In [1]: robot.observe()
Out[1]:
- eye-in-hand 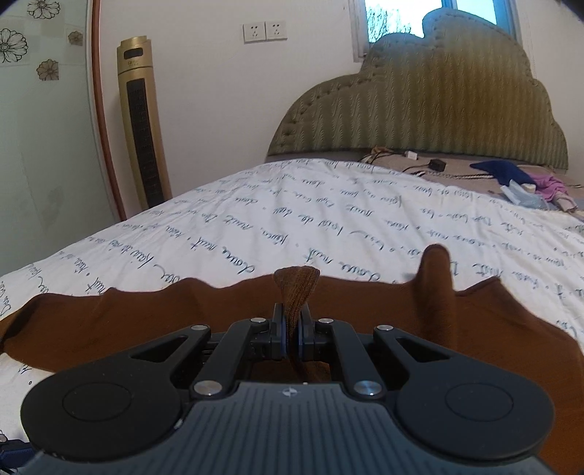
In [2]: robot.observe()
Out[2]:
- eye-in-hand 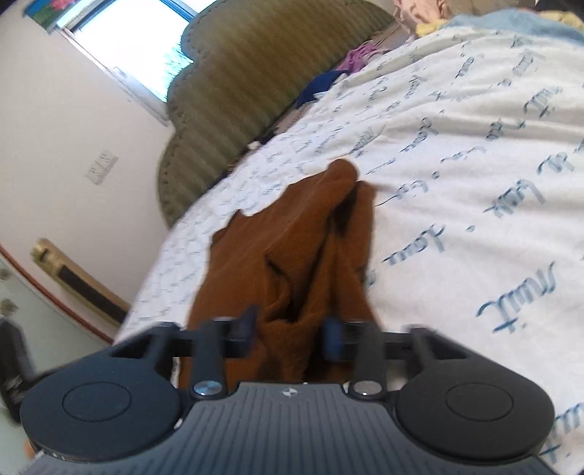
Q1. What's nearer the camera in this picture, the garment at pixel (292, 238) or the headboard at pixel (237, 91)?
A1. the garment

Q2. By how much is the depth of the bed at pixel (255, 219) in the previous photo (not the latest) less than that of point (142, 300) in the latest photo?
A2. 185 mm

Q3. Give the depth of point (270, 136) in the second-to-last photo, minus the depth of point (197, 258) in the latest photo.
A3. 540 mm

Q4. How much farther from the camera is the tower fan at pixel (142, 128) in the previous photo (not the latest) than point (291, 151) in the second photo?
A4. 280 mm

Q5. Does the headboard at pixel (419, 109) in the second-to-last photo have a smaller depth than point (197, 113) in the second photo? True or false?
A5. true

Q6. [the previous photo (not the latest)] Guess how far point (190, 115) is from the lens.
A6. ~964 mm

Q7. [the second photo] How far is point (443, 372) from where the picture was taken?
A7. ~57 mm

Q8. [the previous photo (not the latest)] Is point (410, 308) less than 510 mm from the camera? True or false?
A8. true

